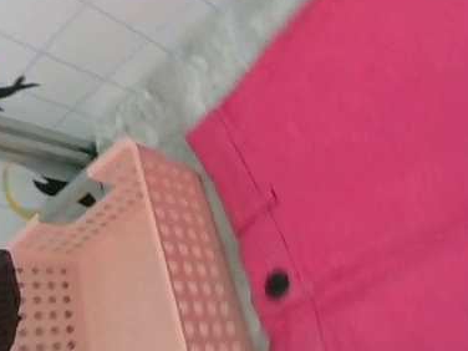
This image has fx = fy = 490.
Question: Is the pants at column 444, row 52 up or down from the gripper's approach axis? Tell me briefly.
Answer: Move the gripper down.

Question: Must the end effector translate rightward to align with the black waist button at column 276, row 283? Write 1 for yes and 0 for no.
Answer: 1

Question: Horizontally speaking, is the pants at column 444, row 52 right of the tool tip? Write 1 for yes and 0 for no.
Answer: 1

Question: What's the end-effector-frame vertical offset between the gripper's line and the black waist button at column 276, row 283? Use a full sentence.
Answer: Viewed through the wrist-mounted camera, the black waist button at column 276, row 283 is displaced vertically from the gripper's boresight by 208 millimeters down.

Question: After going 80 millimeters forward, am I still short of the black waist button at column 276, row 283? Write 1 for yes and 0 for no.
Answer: 1

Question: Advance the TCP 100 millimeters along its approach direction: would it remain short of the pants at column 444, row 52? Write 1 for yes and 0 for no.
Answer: 1

